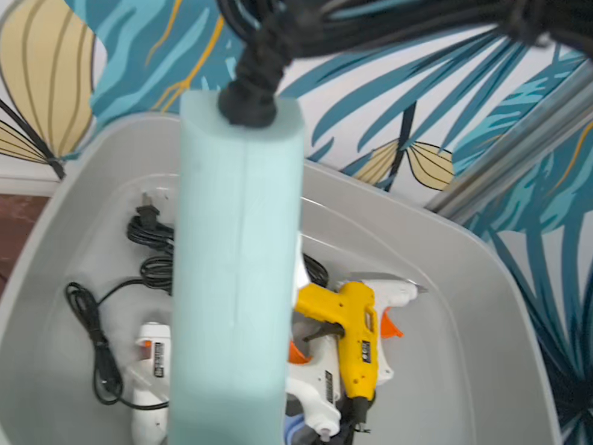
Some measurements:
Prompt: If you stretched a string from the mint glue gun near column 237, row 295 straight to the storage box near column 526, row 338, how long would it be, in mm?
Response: around 454 millimeters

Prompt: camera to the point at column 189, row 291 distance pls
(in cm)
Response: around 7.3 centimeters

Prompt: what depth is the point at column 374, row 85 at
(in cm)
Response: around 45.2 centimeters

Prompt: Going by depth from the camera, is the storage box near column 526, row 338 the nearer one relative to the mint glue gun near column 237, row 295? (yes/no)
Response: no

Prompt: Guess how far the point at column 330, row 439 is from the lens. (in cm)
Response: around 36.0 centimeters

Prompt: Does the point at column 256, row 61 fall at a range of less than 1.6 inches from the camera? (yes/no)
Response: no

